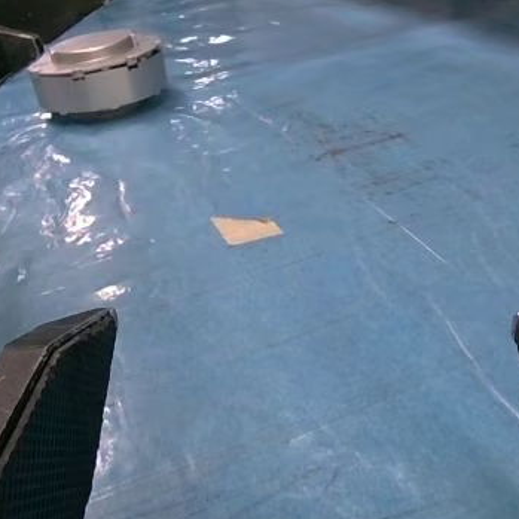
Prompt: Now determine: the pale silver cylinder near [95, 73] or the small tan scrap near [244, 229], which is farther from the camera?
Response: the pale silver cylinder

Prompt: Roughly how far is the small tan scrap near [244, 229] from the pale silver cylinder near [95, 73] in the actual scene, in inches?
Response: 6.9 in

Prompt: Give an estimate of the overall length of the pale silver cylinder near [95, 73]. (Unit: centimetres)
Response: 8.4 cm

